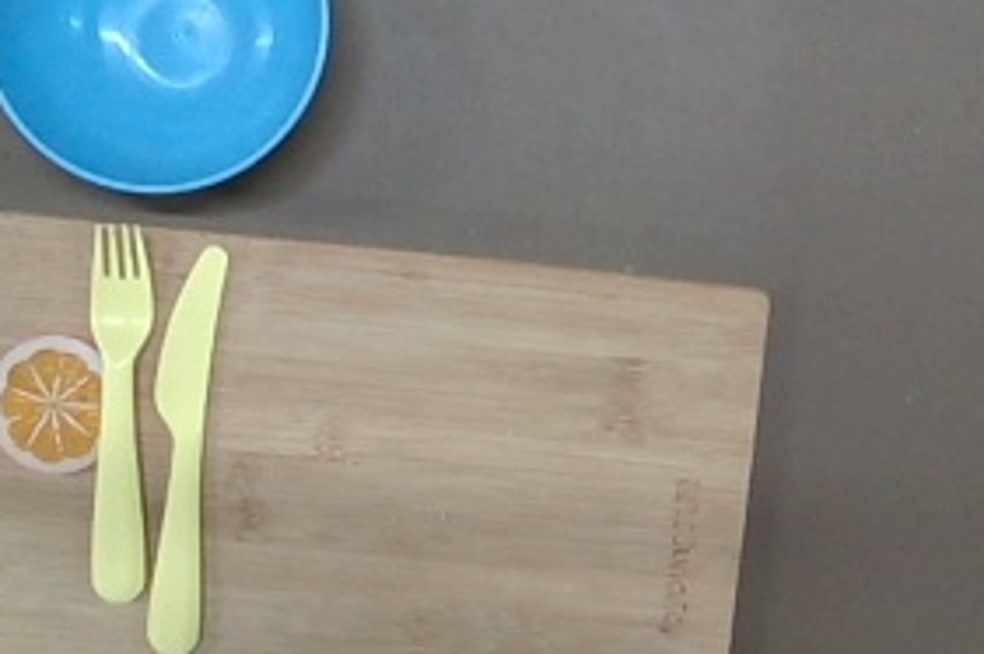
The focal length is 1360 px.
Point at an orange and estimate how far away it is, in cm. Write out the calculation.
Location: (40, 400)
Edges: (43, 337), (43, 470)
Span in the image = 470 - 337 = 133 px
True span: about 5.6 cm
Depth = focal length * true span / span in the image = 1360 * 5.6 / 133 = 57.3 cm
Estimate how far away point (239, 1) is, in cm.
55.6
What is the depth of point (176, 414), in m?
0.567
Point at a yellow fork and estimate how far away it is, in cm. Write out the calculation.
Location: (120, 250)
Edges: (122, 225), (122, 599)
Span in the image = 599 - 225 = 374 px
True span: about 15.8 cm
Depth = focal length * true span / span in the image = 1360 * 15.8 / 374 = 57.5 cm
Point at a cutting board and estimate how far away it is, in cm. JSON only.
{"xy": [477, 463], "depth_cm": 57.7}
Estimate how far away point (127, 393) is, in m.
0.564
